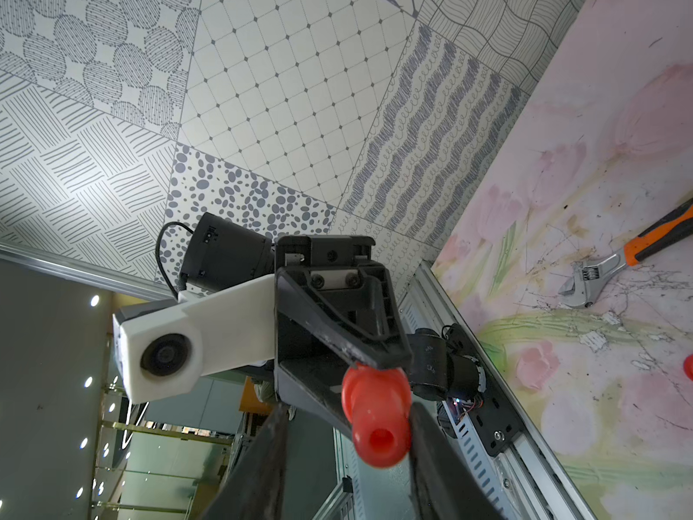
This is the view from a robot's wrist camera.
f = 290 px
distance camera the stamp @ (x=374, y=418)
Roughly is fine.
~9 cm

Which one is more distant from the lens: the orange-handled wrench @ (x=652, y=238) or point (x=274, y=96)?
point (x=274, y=96)

What depth would a depth sensor at the camera report for point (x=203, y=156)? Roughly is fine.
~56 cm

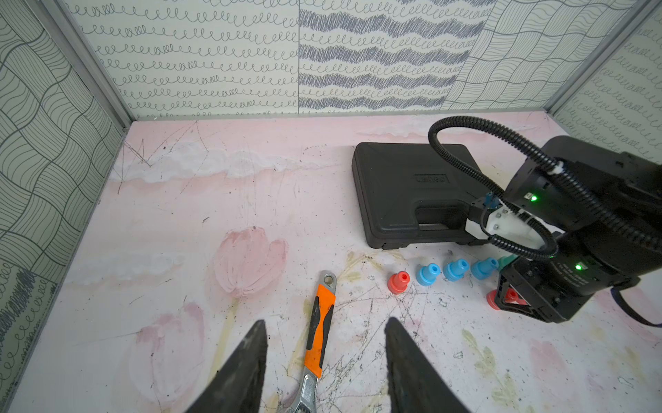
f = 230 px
distance camera the orange-handled wrench @ (x=320, y=332)
Roughly is fine.
~30 cm

Which one is more distant from the lens: point (x=535, y=261) or point (x=291, y=36)?
point (x=291, y=36)

What depth would a depth sensor at the camera report for point (x=492, y=57)? Roughly is fine.
~59 cm

